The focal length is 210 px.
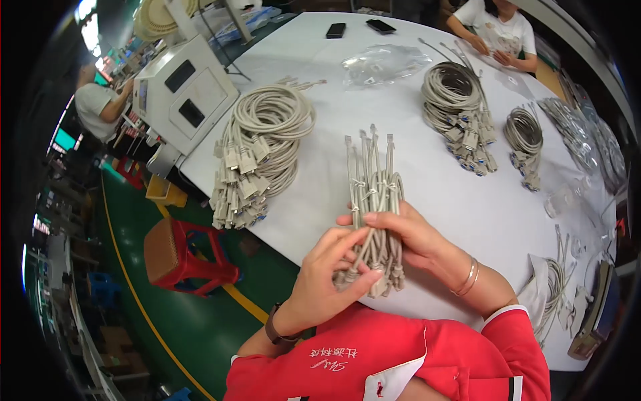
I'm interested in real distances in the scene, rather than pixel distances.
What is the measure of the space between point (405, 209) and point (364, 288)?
0.383 feet

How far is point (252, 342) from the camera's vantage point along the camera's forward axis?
0.253 m

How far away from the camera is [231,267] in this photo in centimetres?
105.9

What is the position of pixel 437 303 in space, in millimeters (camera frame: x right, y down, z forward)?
(215, 205, 326)

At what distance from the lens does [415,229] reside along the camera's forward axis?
0.227m

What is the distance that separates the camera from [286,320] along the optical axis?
0.216 metres

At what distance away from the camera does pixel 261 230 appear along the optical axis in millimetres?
445

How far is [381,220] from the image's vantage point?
0.233 m

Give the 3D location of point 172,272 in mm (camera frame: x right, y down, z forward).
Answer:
(-739, 349, 723)

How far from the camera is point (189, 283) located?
979mm

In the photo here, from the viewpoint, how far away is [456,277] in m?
0.233

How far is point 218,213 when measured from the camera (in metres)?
0.406

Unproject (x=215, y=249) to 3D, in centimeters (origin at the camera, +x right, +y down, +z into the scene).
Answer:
(-63.3, 28.2, 101.3)
